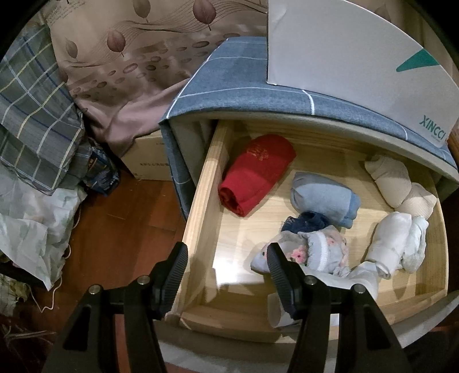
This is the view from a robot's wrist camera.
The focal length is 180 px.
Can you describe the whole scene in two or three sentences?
A pale drawer is pulled open beneath a surface covered in blue fabric, and it holds soft bundles in red, light blue, dark blue and white. A large white box sits on the blue fabric above it. To the left are a leaf-print sheet, plaid fabric, a white plastic bag and a reddish-brown floor.
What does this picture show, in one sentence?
An open drawer with several rolled or bundled soft items inside is seen from above, with dark gripper fingers at the bottom of the view.
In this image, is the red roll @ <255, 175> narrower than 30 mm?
No
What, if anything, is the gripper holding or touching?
Nothing appears to be held.
